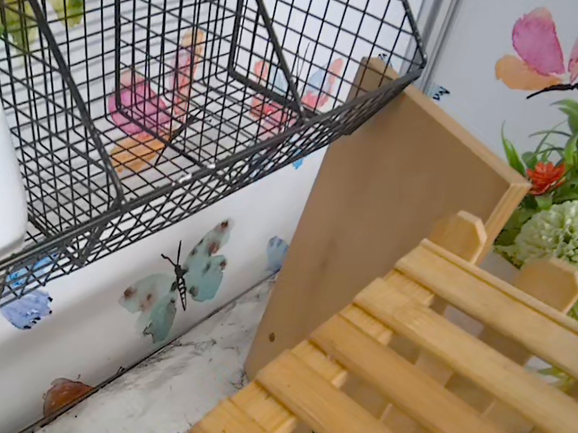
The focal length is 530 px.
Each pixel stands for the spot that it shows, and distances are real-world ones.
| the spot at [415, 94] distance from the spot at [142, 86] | 18 centimeters |
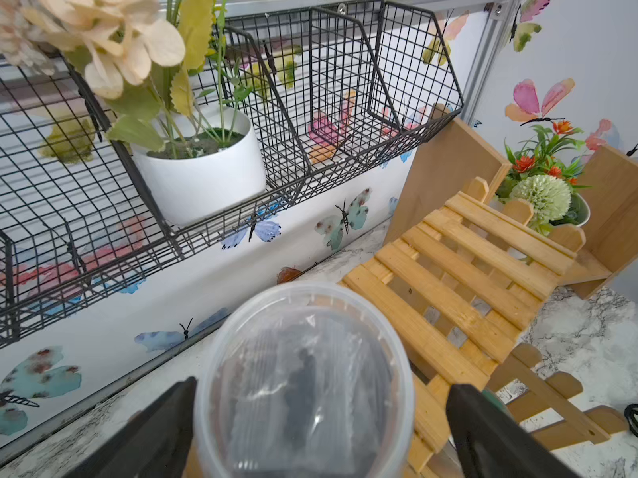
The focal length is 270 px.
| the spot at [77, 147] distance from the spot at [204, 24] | 17 centimeters |
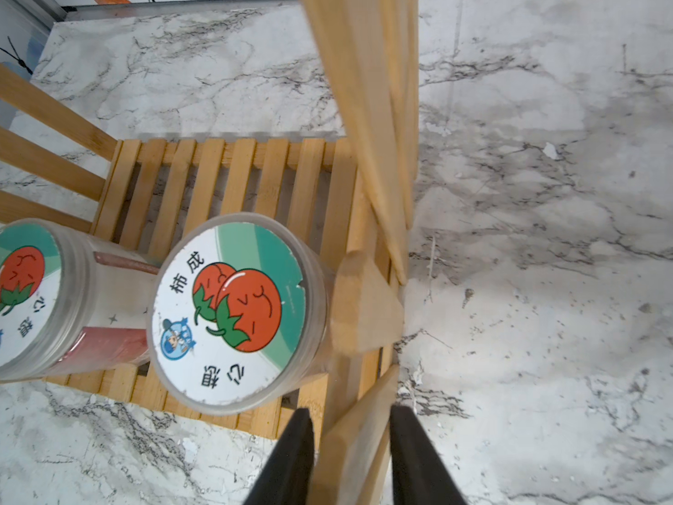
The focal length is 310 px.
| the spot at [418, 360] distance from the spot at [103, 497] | 27 centimeters |
